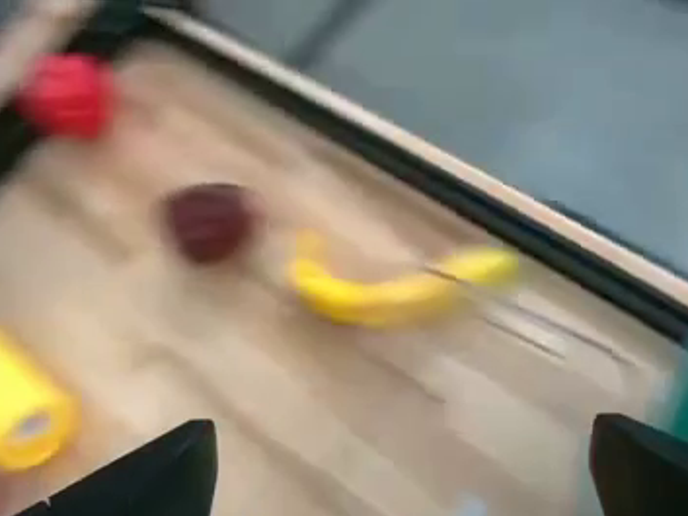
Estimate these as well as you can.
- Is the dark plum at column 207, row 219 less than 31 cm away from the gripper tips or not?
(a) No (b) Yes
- a
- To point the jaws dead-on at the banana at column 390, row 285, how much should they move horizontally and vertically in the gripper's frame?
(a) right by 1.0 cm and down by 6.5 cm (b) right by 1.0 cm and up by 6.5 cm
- a
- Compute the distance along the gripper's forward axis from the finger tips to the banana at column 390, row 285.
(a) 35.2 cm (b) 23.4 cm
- a
